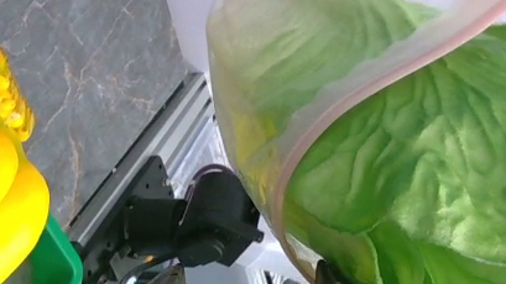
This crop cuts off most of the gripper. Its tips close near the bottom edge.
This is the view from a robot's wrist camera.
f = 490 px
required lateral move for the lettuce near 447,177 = right
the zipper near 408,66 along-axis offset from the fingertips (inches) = 1.1
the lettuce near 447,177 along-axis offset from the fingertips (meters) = 0.008
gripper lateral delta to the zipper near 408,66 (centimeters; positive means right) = +4.2
